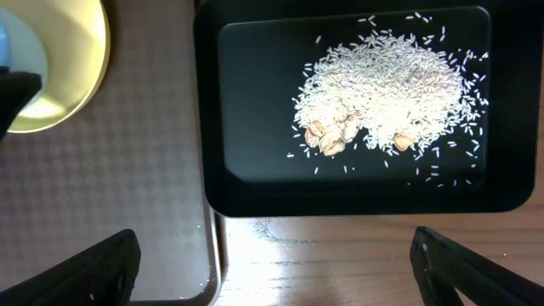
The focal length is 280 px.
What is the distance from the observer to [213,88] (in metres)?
0.263

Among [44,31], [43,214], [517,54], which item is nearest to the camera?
[517,54]

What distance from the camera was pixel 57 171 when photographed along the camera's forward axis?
0.289m

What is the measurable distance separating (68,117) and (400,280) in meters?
0.379

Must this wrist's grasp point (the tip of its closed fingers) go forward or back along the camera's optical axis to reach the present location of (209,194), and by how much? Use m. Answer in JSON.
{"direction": "forward", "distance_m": 0.151}

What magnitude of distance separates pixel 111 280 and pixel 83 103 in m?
0.247

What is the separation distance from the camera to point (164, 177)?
28.1 centimetres

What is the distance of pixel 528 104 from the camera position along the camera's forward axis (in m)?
0.227

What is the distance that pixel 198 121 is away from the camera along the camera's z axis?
25.1 centimetres

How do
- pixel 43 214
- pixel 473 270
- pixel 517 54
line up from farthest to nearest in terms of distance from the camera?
pixel 43 214
pixel 517 54
pixel 473 270

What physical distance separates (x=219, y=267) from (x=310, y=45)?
0.239 m

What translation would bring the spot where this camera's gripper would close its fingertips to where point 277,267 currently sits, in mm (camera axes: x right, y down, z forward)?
(8, 85, 191)

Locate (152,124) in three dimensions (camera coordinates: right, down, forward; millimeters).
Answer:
(-117, -27, 276)

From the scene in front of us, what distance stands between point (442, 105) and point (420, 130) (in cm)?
2.9

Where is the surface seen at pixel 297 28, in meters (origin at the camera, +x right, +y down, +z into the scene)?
(0.026, -0.115, 0.256)

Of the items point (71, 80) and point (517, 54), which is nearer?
point (517, 54)

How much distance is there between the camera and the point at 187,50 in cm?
26.5

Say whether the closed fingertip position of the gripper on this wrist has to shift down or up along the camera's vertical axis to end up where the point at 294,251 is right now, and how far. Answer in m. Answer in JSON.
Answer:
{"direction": "down", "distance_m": 0.067}

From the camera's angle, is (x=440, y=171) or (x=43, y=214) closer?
(x=440, y=171)

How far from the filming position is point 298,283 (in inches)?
11.29

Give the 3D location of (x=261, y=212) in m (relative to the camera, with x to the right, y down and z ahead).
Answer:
(-0.007, 0.054, 0.250)

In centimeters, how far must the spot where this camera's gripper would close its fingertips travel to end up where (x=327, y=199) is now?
18.2

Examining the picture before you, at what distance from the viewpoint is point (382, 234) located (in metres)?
0.275

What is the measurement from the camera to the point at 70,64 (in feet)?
0.897

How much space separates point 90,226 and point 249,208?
0.180 metres

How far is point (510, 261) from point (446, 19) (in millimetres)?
241

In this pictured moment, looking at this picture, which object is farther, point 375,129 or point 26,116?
point 26,116
